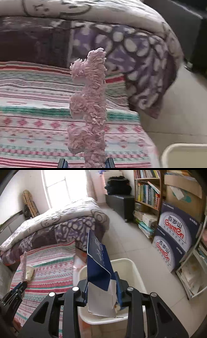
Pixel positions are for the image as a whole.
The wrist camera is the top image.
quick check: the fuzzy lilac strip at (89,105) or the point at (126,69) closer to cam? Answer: The fuzzy lilac strip at (89,105).
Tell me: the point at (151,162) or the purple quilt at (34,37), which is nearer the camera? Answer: The point at (151,162).
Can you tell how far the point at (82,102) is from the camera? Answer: About 0.141 meters.
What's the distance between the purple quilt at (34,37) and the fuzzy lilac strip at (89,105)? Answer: About 0.398 meters.
